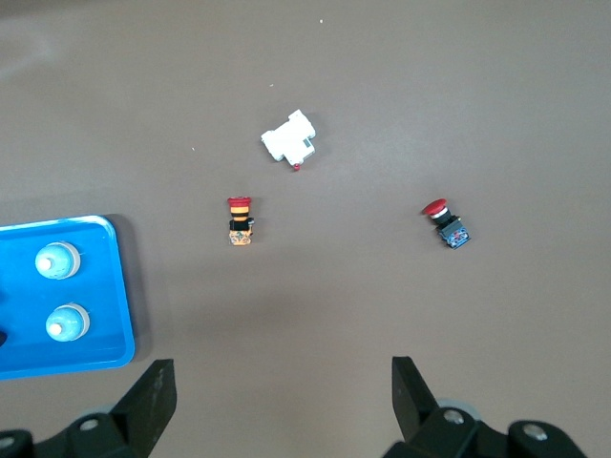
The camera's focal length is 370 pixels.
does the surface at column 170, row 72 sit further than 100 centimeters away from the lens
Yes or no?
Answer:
No
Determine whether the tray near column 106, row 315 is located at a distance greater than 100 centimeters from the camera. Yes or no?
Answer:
No
